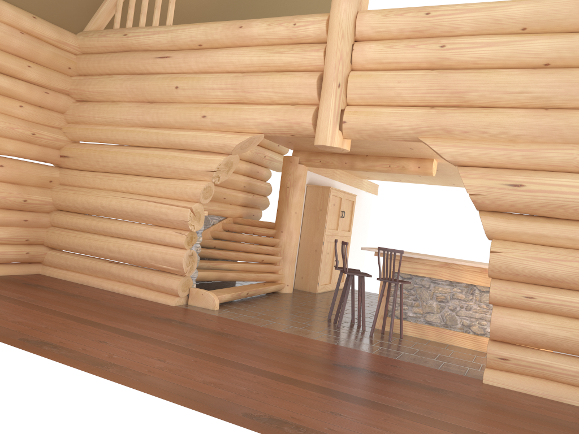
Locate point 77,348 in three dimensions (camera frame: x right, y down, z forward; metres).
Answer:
(-2.11, 1.31, 4.99)

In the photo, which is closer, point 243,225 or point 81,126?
point 81,126

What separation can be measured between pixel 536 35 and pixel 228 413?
5300mm

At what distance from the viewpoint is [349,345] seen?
661 cm

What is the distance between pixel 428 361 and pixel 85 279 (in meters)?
5.72

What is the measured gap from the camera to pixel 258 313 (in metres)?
7.95

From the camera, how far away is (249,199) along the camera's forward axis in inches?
455

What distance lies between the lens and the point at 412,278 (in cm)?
790

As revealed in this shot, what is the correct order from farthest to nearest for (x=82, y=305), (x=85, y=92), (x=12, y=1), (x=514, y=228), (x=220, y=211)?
(x=220, y=211), (x=85, y=92), (x=12, y=1), (x=82, y=305), (x=514, y=228)

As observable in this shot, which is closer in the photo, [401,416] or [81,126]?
[401,416]

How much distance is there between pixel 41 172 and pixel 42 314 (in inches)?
143

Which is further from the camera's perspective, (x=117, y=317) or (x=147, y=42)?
(x=147, y=42)

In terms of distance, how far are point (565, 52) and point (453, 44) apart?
4.09 feet

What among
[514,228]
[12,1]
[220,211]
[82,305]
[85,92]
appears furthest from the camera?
[220,211]

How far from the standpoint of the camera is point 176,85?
7986 millimetres

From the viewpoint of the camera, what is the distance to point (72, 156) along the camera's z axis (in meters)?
9.02

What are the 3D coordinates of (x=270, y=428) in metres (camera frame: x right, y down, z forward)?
(-0.14, 1.55, 3.69)

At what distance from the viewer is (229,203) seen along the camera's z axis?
36.0 feet

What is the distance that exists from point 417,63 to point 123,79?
16.2 ft

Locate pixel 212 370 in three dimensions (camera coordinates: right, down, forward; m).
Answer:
(-0.75, 1.48, 4.85)

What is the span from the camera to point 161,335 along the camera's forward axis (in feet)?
19.3

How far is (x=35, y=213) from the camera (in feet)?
29.1

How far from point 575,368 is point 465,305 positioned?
2233 millimetres
